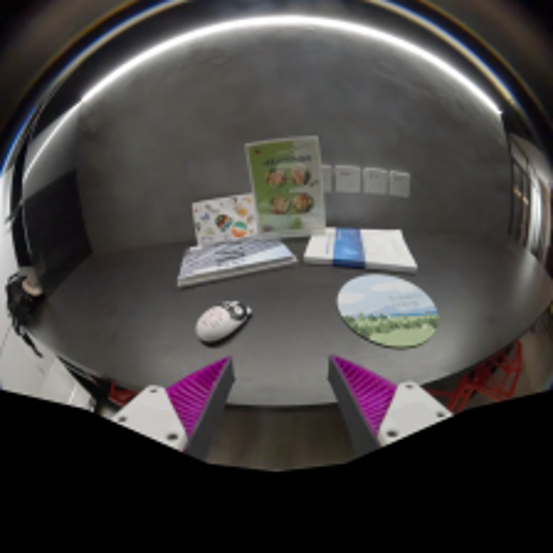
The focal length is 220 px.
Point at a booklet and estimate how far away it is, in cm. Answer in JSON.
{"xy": [233, 248], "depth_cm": 63.9}
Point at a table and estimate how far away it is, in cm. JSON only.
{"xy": [149, 285], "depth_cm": 51.2}
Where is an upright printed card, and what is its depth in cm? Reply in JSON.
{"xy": [282, 178], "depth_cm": 59.2}
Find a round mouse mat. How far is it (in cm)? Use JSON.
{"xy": [388, 309], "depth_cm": 36.5}
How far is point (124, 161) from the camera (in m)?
0.603
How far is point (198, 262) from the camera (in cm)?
56.7
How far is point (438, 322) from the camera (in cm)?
31.4
